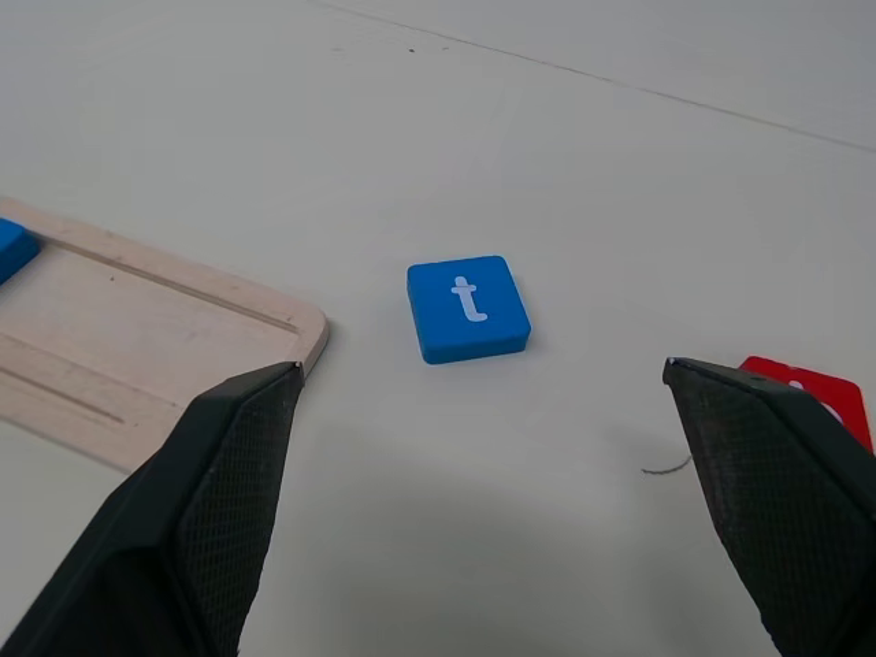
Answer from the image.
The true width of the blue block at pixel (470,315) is 3.3 cm.
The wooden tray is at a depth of 15.9 cm.
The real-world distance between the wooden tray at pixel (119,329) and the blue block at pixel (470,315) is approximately 10.4 cm.
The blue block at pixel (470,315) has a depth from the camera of 16.1 cm.
